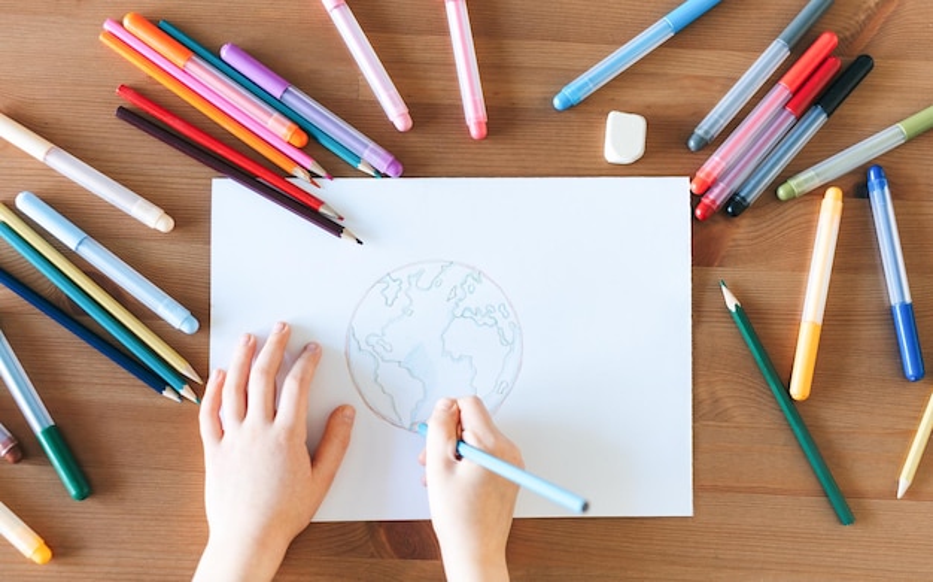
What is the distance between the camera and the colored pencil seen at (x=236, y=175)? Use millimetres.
About 730 millimetres from the camera.
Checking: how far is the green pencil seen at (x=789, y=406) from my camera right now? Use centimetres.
Around 74.9 centimetres.
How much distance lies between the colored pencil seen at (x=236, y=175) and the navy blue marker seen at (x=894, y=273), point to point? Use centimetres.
Approximately 41.4 centimetres.
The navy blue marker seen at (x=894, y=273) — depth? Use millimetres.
755 millimetres.
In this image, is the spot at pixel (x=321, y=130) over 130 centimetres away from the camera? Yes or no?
No.
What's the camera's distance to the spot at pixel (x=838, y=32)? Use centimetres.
I'd say 76.7 centimetres.
